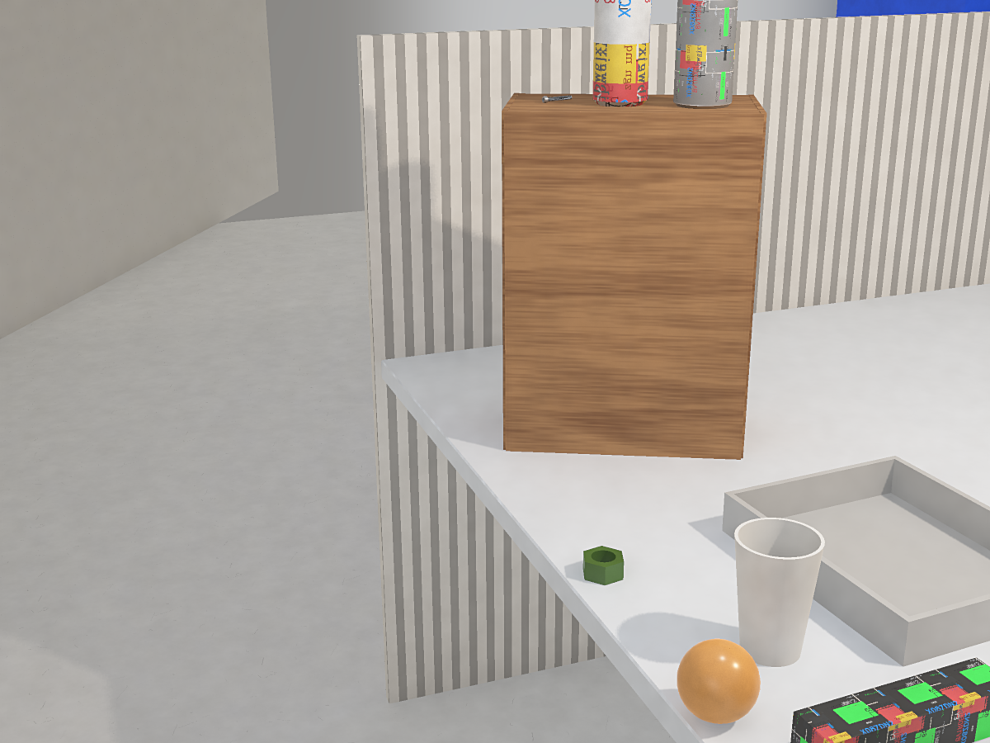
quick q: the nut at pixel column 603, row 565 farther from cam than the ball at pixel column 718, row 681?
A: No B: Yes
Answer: B
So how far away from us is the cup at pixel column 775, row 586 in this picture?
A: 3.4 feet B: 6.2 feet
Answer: A
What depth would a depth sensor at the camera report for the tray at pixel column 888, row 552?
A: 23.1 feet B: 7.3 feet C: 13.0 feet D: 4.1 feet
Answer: D
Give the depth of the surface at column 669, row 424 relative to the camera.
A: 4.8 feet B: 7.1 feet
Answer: A
